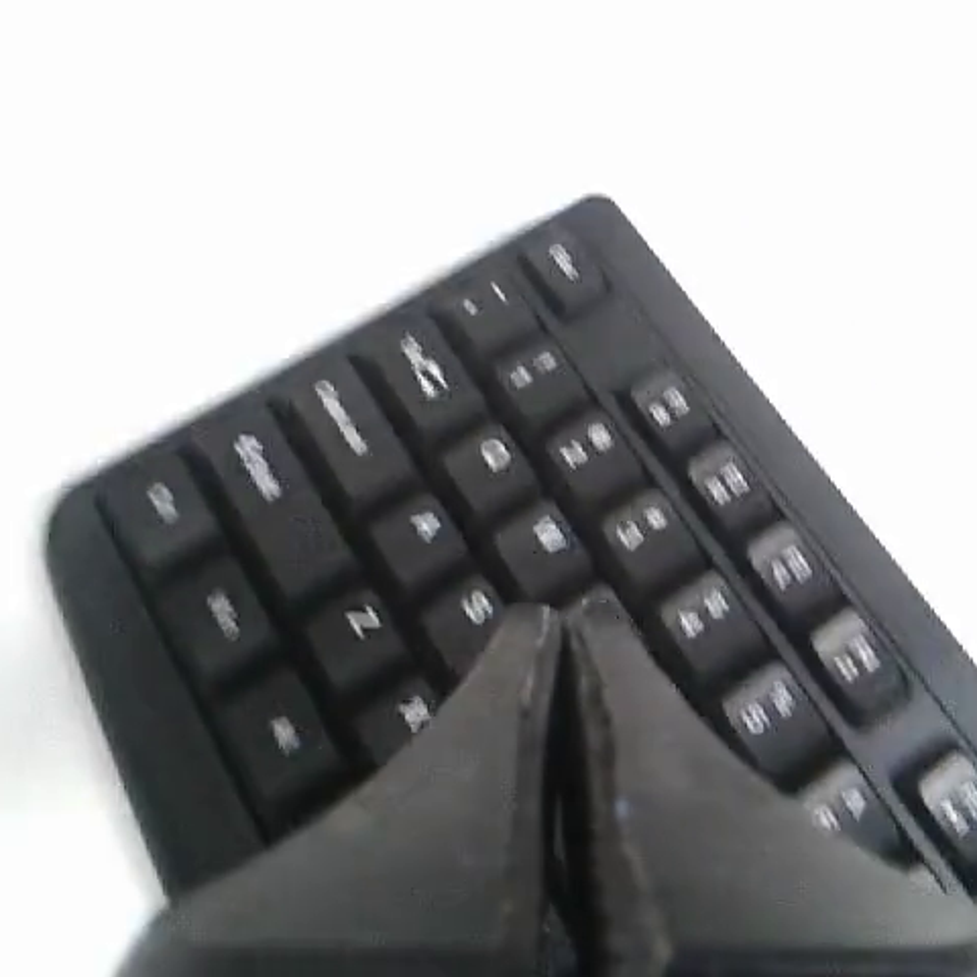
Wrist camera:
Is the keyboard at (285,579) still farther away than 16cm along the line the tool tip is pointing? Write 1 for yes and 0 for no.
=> 0
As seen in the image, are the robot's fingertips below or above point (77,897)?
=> above
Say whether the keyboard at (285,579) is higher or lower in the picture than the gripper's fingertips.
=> higher
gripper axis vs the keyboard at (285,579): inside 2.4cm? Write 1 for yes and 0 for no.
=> 0
